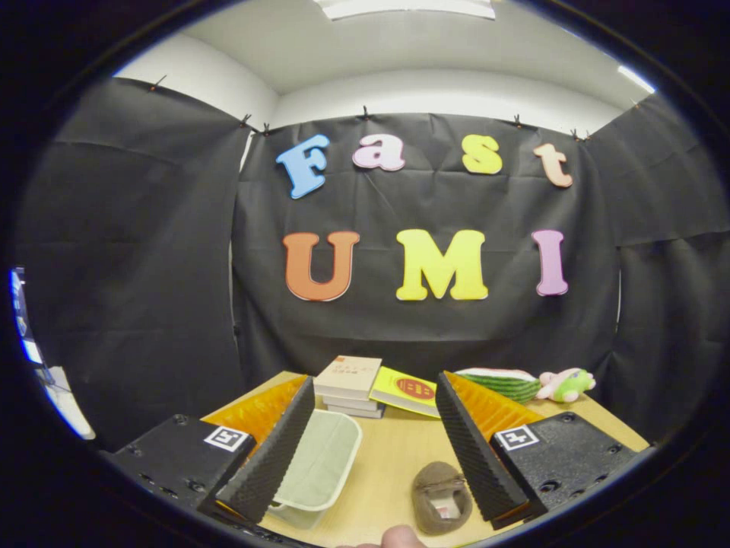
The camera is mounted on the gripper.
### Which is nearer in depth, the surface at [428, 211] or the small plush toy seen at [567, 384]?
The small plush toy seen at [567, 384].

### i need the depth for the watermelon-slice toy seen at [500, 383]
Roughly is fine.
56 centimeters.

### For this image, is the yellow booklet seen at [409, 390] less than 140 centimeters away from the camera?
Yes.

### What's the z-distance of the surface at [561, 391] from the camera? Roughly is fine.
49 centimeters.

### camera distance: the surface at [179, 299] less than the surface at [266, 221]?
Yes.

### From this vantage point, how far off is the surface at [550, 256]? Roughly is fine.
82 centimeters.

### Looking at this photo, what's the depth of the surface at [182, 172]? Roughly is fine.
79 centimeters.

